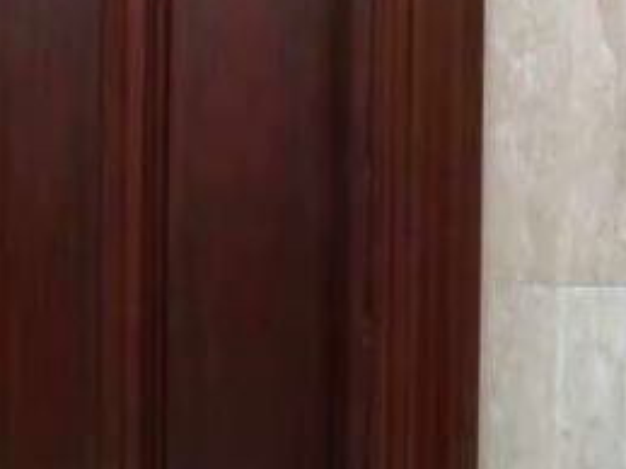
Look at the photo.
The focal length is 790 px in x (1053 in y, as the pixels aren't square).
What depth would a depth sensor at the camera report for pixel (196, 313)? Measure in mm.
=> 555
please estimate depth for pixel (385, 175)
Measure in mm.
=> 455
Of pixel (484, 453) and pixel (119, 51), which sits deeper in the scene?
=> pixel (119, 51)
Looking at this photo, what's the depth of pixel (313, 274)? Measure in mm.
=> 559
Quick one: depth of pixel (88, 402)? Measure in mm.
=> 553
What's the z-distance of pixel (151, 163) from the camera? Measure in mm.
=> 554
Q: distance between pixel (313, 274) and pixel (385, 175)? Measure in mm.
=> 121
